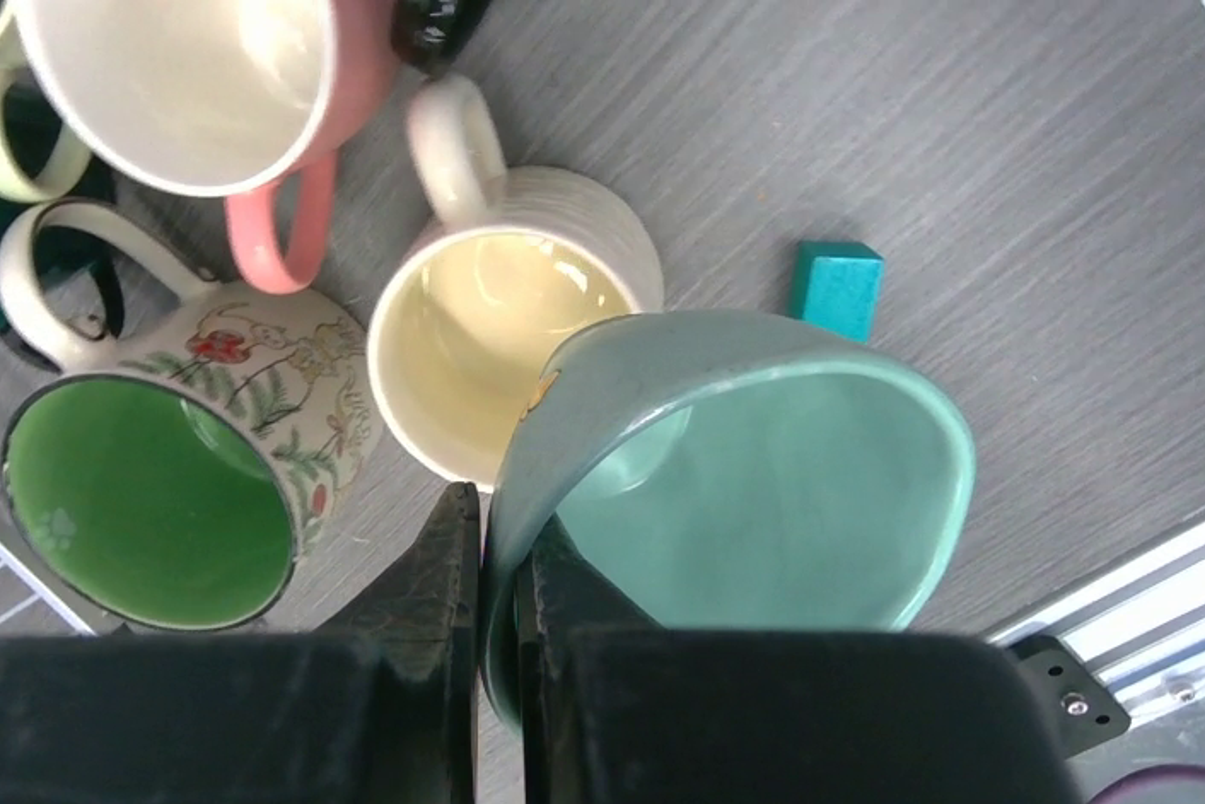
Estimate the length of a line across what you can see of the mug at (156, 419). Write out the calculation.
Real size ~ 12.7 cm
Opposite edges: (85, 595), (214, 281)
Size in the image = sqrt((214 - 85)**2 + (595 - 281)**2) = 339 px
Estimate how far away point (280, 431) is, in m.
0.237
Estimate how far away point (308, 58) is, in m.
0.268
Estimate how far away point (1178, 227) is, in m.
0.266
